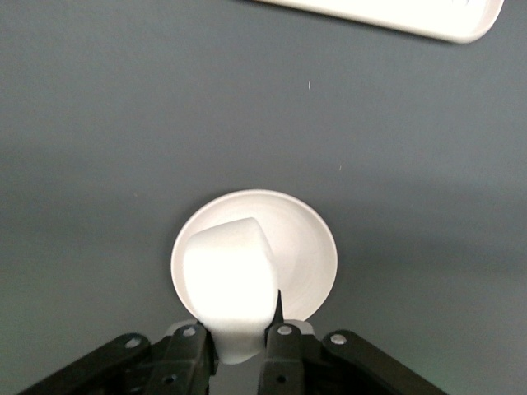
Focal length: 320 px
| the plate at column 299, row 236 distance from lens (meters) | 0.393 |
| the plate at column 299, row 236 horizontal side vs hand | right |
